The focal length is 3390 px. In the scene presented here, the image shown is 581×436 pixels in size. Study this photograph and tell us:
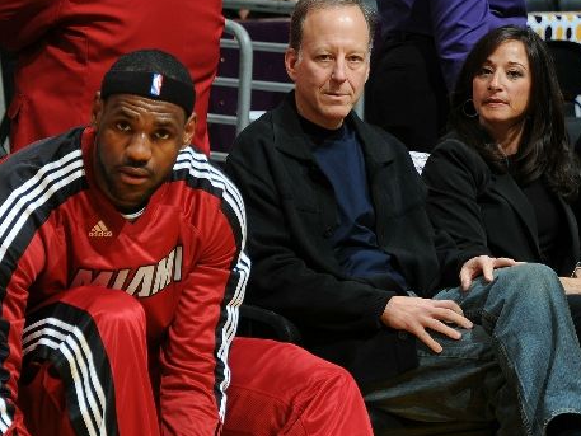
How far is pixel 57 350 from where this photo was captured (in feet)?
22.6

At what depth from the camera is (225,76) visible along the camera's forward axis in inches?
508

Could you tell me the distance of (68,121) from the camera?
946cm

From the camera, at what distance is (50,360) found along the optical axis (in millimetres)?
6931

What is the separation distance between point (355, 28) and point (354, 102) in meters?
0.20

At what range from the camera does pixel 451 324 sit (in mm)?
8503

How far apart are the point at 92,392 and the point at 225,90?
20.8ft

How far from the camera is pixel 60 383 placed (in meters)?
6.93

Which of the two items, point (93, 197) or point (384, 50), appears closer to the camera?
point (93, 197)

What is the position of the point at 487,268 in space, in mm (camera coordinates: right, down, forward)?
(496, 128, 8546)

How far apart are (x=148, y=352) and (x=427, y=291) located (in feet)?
4.68

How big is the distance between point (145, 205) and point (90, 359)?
21.4 inches

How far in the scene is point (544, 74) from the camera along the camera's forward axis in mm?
9574

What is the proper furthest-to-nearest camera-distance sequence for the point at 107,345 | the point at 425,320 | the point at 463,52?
1. the point at 463,52
2. the point at 425,320
3. the point at 107,345

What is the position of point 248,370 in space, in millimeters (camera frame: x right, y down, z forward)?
(-96, 349, 7760)

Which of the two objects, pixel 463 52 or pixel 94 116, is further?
pixel 463 52

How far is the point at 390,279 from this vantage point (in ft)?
28.7

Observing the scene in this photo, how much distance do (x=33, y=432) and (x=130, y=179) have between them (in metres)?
0.59

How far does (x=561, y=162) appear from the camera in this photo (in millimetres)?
9680

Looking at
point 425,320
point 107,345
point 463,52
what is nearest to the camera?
point 107,345

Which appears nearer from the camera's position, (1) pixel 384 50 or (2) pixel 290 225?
(2) pixel 290 225

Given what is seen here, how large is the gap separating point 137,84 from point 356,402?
3.30 ft

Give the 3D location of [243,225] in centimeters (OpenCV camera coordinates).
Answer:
(-11, 2, 763)
